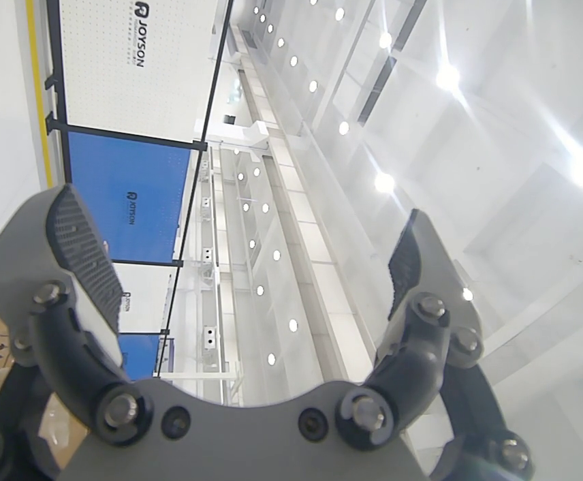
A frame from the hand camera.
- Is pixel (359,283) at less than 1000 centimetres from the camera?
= yes
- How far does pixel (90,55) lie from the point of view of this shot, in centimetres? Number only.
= 179.5
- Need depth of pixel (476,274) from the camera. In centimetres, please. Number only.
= 469.7
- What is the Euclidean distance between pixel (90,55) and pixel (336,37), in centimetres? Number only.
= 609.0
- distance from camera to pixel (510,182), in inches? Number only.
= 167.5
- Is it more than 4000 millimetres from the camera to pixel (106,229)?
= no
